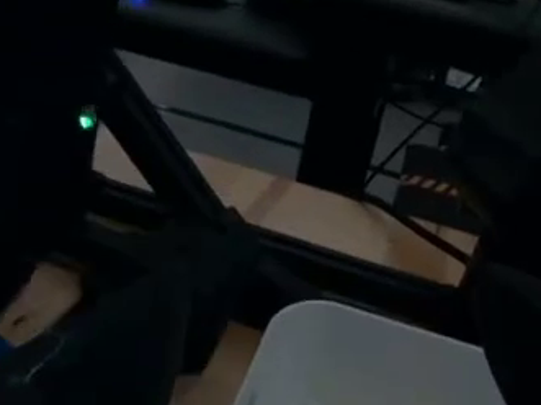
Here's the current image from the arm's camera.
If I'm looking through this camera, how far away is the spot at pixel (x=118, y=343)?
roughly 73 millimeters
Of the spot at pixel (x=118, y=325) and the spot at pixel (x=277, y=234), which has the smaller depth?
the spot at pixel (x=118, y=325)
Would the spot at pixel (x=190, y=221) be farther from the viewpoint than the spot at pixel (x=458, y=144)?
yes
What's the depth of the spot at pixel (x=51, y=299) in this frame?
roughly 310 millimeters
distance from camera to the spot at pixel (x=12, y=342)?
roughly 280 millimeters
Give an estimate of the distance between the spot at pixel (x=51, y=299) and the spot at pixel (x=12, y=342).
roughly 35 millimeters
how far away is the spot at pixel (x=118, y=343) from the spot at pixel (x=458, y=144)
roughly 221 millimeters
